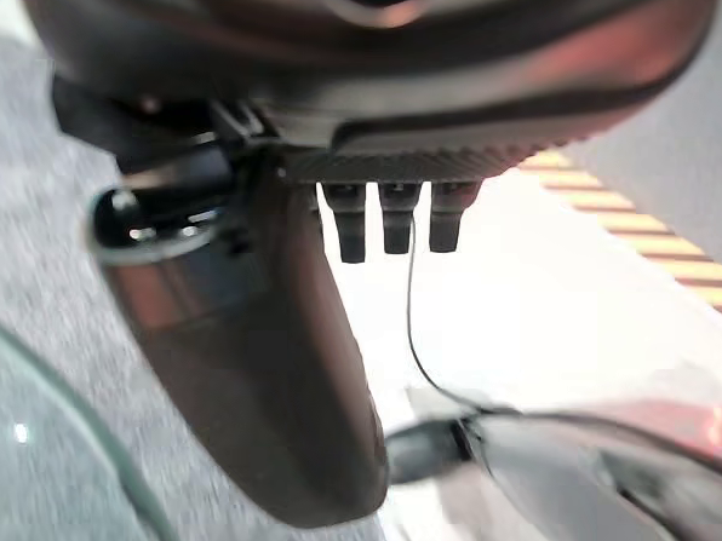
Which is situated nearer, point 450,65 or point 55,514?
point 450,65

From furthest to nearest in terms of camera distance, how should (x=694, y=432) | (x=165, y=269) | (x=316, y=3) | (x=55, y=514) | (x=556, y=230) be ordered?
(x=556, y=230) → (x=55, y=514) → (x=694, y=432) → (x=165, y=269) → (x=316, y=3)

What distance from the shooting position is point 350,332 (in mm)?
100

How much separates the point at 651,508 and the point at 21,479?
2.043 feet

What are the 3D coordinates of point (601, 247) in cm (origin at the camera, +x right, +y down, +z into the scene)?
(42.4, -4.0, 64.9)

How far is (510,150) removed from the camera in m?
0.066

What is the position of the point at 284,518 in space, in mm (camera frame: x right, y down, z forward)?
(-23, 74, 107)

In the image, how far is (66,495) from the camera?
0.424 meters

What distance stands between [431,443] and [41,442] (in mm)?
491

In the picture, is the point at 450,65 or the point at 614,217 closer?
the point at 450,65

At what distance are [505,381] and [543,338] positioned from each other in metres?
0.096

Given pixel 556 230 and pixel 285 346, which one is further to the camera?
pixel 556 230

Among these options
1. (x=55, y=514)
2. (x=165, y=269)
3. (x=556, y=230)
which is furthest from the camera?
(x=556, y=230)

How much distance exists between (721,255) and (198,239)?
91.4cm

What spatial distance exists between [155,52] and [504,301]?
23.92 inches

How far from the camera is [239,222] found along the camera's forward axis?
0.065 metres

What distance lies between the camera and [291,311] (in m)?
0.075

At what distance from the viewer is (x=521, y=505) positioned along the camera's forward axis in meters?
0.279

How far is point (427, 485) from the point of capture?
473 mm

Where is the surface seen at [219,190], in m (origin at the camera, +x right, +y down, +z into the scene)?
(-0.025, -0.014, 0.064)

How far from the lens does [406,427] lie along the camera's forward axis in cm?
49.3

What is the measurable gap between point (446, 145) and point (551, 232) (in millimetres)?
681

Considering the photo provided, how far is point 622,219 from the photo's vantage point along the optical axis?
26.75 inches
